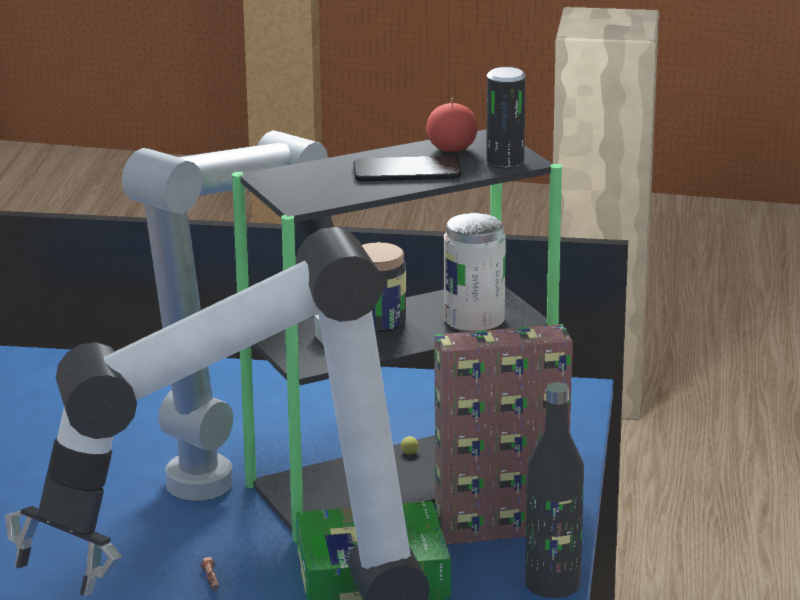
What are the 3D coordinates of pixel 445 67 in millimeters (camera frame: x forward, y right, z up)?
(5969, 125, 638)

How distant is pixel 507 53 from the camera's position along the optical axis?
19.388 ft

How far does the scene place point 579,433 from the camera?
3.38m

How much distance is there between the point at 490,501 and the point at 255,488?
1.241 ft

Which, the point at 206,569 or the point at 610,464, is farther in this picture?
the point at 610,464

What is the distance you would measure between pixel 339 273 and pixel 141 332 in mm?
1315

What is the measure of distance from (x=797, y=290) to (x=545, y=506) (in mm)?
2624

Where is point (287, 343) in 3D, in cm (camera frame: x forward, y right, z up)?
(296.0, -15.3, -5.9)

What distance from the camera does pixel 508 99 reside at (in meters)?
2.99

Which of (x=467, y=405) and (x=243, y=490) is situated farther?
(x=243, y=490)

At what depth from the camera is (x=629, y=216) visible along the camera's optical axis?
456.5 centimetres

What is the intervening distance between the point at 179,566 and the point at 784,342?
2.42m

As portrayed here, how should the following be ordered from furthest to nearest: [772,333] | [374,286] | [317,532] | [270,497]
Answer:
[772,333] → [270,497] → [317,532] → [374,286]

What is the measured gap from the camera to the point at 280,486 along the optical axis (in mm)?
3214

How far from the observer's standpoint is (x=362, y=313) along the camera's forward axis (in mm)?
2606

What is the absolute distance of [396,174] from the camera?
9.852 feet

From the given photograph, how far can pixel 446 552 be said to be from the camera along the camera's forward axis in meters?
2.94
